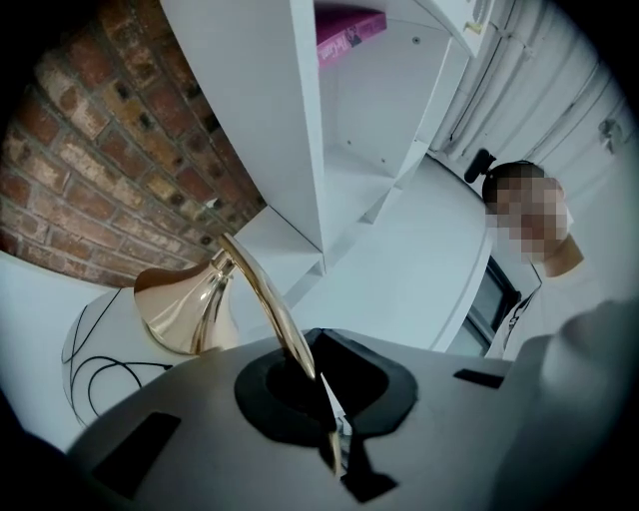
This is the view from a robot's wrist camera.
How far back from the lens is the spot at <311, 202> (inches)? ~7.4 inches
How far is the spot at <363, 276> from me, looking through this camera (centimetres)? ~76.3 centimetres
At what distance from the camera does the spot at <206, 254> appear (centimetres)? ~45.8 centimetres
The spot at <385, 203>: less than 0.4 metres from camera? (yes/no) no
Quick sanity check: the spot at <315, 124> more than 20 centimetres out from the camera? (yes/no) no
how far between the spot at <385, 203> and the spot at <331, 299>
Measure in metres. ~0.563 metres
